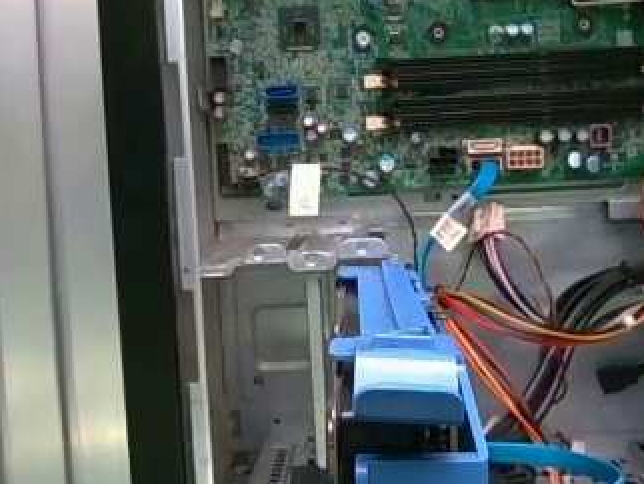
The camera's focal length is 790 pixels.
1. the depth at the surface at (517, 371)?
1: 74.4 inches
2: 35.3 inches
3: 16.8 inches
4: 8.0 inches
3
2. Tell me how far into the scene the surface at (629, 39) sits, measured from the camera.
1: 35.6 inches
2: 10.3 inches
3: 15.6 inches
4: 23.6 inches
3
3. From the camera's viewpoint, is the surface at (37, 423) closer in than the surface at (369, 347)?
1: Yes
2: No
2
4. Am I right that the surface at (145, 443) is closer to the camera than the surface at (71, 35), or not?
1: Yes
2: No
1
5. Estimate depth: the surface at (317, 57).
1: 32.4 inches
2: 16.0 inches
2
6. How far apart are the surface at (71, 35) and the surface at (369, 347) in real space, point to point?
1: 14.1 inches
2: 7.7 inches
1
7. Could you tell me how far apart the surface at (37, 423) and the surface at (145, 443) really are?
1: 5.7 inches
2: 8.5 inches
3: 12.8 inches
2
